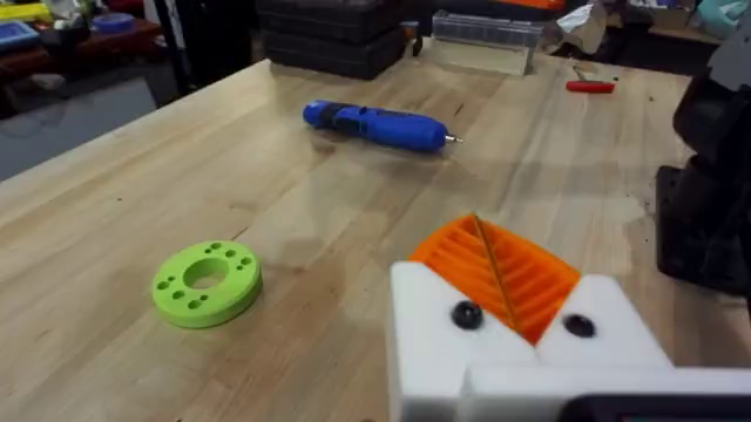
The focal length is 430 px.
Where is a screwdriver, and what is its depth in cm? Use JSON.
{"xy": [407, 130], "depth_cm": 54.8}
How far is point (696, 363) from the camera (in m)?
0.32
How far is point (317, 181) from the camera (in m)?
0.52
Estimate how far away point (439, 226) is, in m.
0.45
